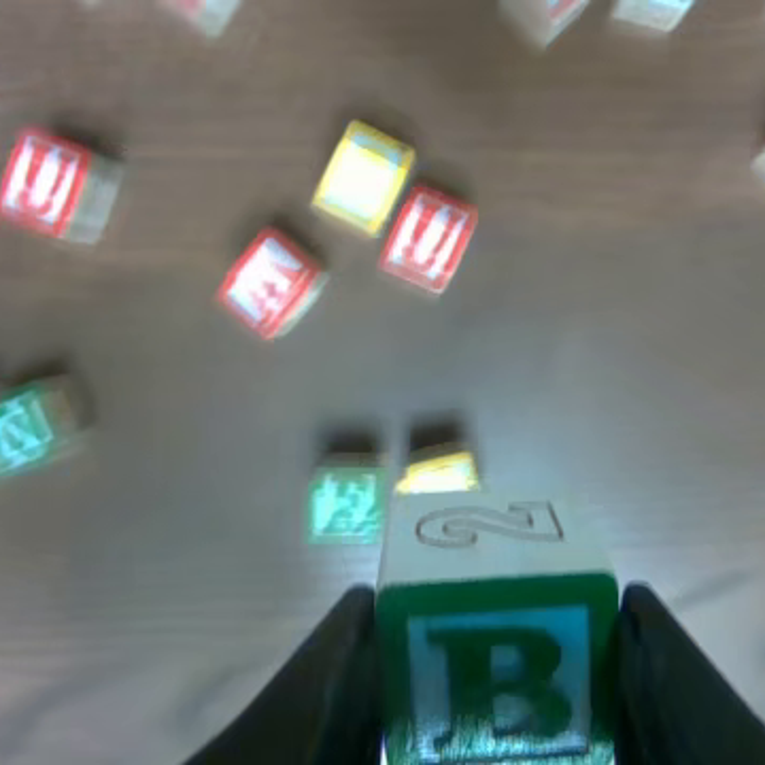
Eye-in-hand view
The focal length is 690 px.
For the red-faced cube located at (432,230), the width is 3.0 cm.
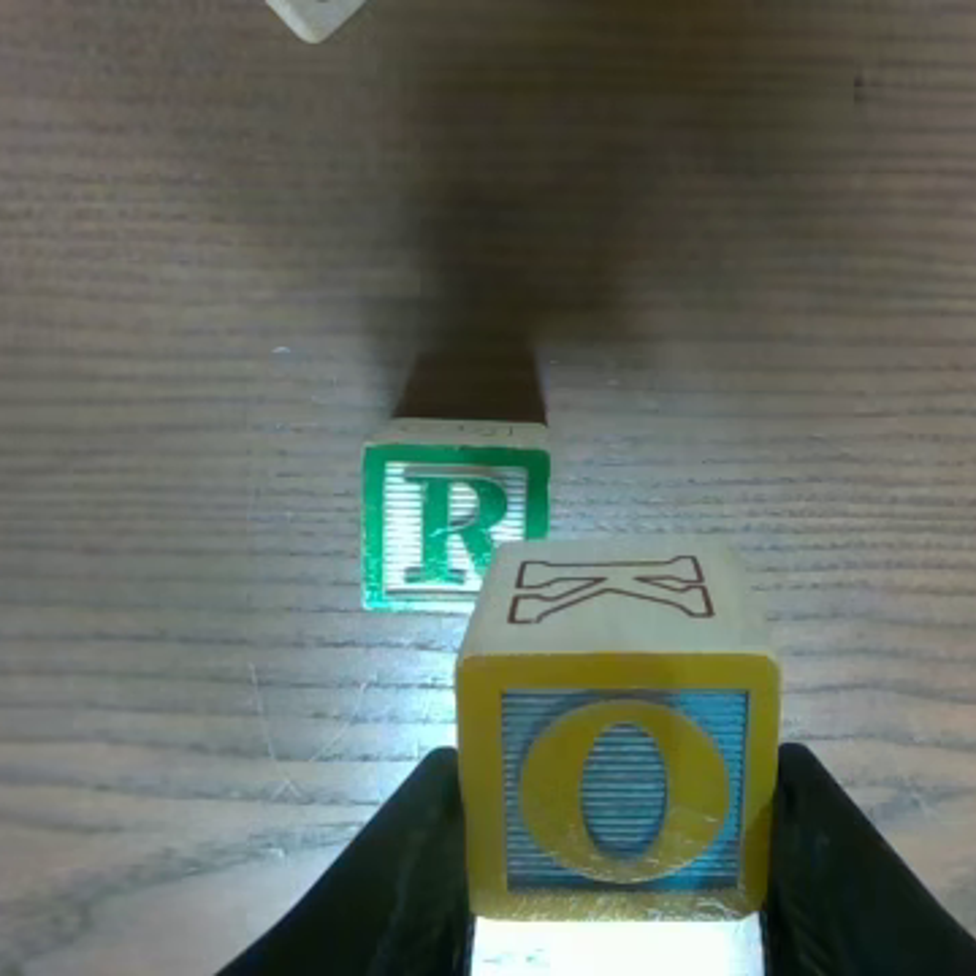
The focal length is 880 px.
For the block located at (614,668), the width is 2.9 cm.
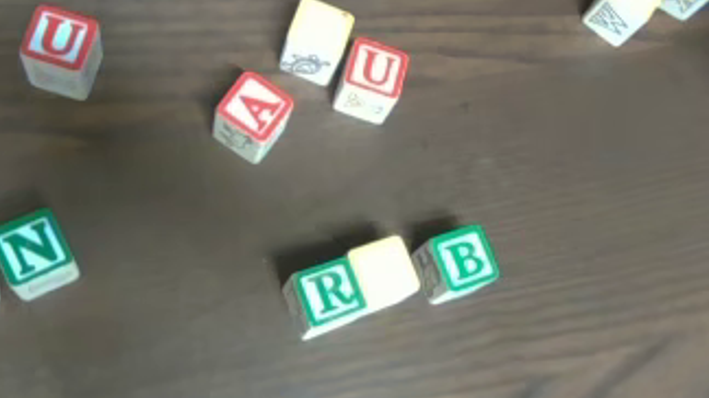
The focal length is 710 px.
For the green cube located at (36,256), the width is 2.9 cm.
